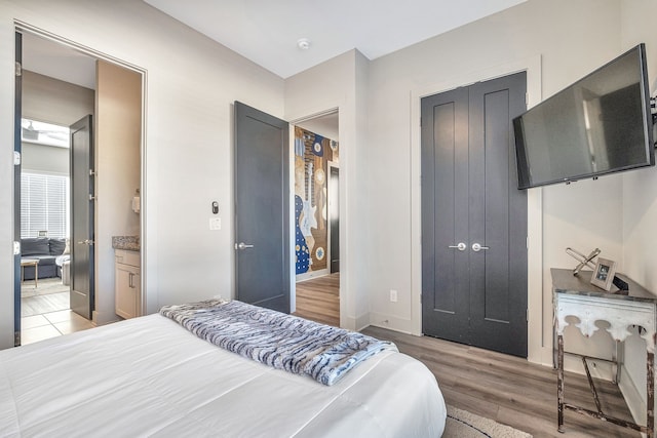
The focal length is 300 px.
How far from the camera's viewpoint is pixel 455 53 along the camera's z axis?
2785 mm

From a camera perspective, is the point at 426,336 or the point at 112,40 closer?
the point at 112,40

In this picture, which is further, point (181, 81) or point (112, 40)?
point (181, 81)

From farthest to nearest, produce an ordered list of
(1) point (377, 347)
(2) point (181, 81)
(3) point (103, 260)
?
(3) point (103, 260) > (2) point (181, 81) > (1) point (377, 347)

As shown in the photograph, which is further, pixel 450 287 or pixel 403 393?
pixel 450 287

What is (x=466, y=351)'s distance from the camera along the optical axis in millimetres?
2607

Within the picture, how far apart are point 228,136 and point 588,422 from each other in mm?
3504

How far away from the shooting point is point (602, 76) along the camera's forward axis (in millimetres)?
1557

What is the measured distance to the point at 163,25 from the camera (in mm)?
2570

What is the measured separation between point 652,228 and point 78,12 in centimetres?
379

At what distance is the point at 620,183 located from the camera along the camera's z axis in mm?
2076

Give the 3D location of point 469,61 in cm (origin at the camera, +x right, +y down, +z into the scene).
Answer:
(128, -143, 271)

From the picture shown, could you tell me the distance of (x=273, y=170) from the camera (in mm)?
3475

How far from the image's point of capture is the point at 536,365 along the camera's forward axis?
7.67 feet

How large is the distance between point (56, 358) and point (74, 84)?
13.0ft

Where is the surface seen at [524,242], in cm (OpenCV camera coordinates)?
(160, 19, 244)

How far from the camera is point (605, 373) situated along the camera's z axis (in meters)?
2.14

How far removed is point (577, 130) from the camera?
1.78 metres

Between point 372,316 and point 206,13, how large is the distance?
10.9 ft

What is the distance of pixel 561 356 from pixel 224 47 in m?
3.72

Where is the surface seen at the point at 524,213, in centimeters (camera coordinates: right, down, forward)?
(159, -4, 244)

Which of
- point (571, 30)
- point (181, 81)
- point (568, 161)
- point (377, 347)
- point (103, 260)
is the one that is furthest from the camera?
point (103, 260)

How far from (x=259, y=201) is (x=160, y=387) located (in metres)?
2.43
